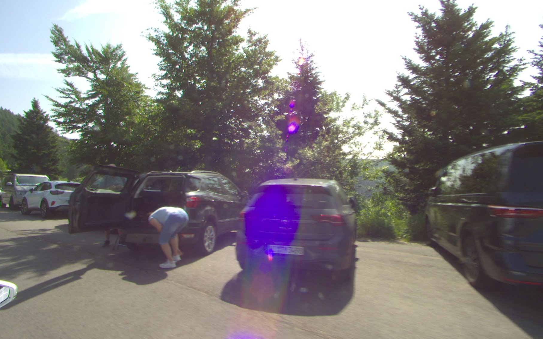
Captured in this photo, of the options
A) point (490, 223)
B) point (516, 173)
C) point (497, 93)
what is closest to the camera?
point (516, 173)

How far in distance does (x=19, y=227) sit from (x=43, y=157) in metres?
35.6

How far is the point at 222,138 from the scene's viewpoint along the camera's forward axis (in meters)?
12.0

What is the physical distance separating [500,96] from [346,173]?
6020 millimetres

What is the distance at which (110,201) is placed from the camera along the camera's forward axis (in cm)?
529

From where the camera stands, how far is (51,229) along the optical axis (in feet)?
29.4

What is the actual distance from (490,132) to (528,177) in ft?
27.4

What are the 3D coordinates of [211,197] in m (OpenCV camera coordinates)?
(-1.19, 0.55, 5.94)

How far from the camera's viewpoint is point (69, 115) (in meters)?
17.2

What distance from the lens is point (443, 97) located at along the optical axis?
10.0 meters

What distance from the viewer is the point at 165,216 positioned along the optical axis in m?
4.77

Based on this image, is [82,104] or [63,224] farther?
[82,104]

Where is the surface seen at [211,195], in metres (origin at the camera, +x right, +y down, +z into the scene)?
(-1.19, 0.51, 5.93)

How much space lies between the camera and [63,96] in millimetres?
17126

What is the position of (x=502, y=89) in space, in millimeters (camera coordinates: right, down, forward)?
(6632, -2196, 8303)

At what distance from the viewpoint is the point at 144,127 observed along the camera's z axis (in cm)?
1293

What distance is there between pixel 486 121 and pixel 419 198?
4.85 meters

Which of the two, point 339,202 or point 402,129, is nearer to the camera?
point 339,202

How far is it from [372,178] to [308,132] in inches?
194

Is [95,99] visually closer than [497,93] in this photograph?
No

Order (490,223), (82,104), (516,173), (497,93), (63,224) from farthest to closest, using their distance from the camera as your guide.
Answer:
(82,104), (63,224), (497,93), (490,223), (516,173)

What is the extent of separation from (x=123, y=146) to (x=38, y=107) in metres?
33.3

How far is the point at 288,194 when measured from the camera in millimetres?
4256
